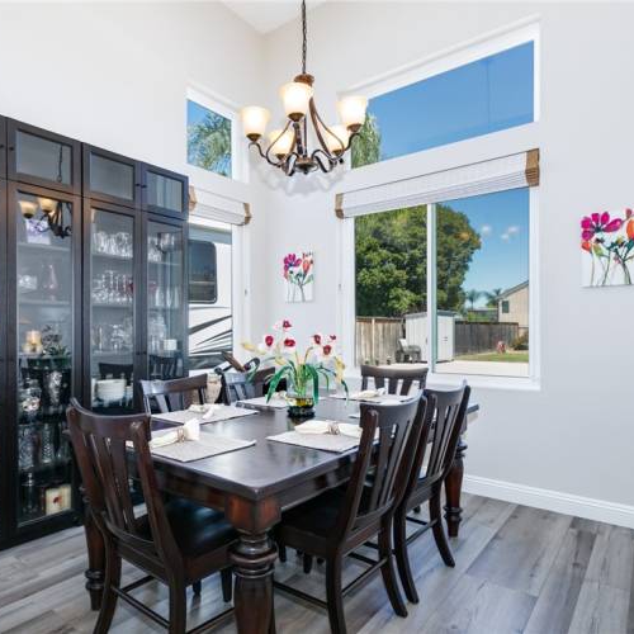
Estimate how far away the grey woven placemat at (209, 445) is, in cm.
185.2
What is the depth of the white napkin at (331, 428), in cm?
210.4
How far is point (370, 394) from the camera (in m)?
2.977
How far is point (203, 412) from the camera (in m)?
2.539
